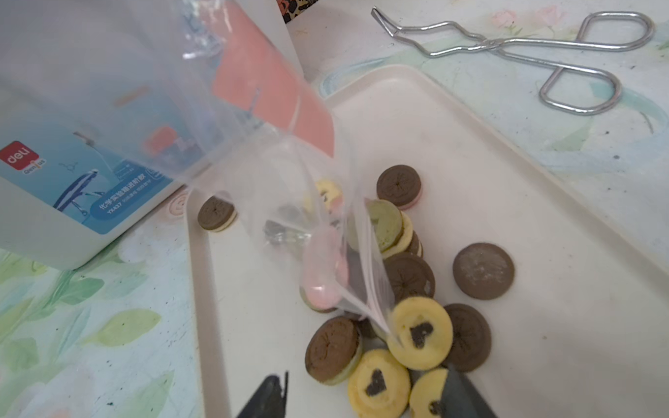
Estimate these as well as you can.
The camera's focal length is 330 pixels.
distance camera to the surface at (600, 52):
9in
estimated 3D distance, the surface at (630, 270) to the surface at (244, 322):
8in
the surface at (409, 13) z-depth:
14in
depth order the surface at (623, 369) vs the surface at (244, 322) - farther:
the surface at (244, 322)
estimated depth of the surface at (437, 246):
7in
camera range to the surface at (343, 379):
6in
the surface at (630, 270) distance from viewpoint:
6in
